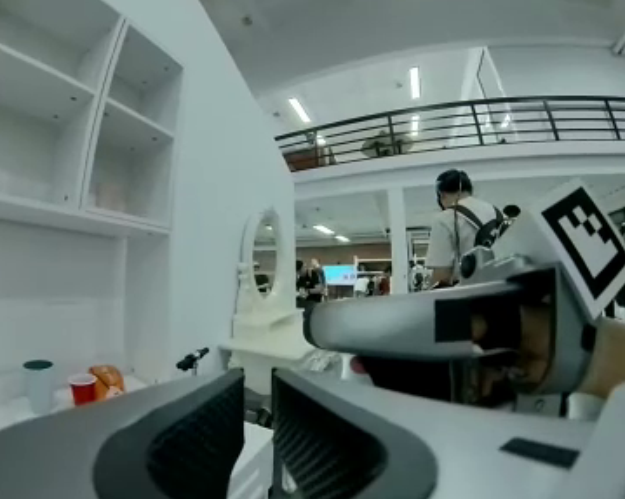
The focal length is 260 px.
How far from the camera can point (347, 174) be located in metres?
4.09

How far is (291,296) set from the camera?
2251 mm

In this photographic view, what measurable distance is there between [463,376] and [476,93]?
6911 mm

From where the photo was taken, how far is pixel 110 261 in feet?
2.35

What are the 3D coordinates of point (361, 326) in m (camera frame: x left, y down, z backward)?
(-0.022, 0.034, -0.118)

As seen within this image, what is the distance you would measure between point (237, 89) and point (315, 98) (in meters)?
4.98

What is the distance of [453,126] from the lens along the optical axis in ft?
13.11

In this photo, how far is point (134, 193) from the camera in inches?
29.73

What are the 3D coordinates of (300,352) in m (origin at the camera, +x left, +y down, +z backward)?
(0.049, 0.514, -1.280)

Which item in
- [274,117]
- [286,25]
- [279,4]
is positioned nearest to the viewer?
[279,4]

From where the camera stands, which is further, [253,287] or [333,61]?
[333,61]

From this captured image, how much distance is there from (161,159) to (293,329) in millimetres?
1297

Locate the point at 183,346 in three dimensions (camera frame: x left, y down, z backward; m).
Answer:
(0.546, 0.437, -1.018)

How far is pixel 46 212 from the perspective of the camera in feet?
1.26

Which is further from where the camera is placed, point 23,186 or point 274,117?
point 274,117

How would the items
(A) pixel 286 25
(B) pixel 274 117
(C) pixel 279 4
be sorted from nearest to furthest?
(C) pixel 279 4
(A) pixel 286 25
(B) pixel 274 117

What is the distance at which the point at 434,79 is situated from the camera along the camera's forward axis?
5190 millimetres

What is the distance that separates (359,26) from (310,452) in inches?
225.25

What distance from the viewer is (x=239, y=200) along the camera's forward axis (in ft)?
5.04

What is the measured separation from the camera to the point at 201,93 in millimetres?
1195

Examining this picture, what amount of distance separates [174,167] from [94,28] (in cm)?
54.4

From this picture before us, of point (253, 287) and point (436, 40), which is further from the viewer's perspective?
point (436, 40)

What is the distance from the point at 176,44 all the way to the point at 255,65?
4527 mm
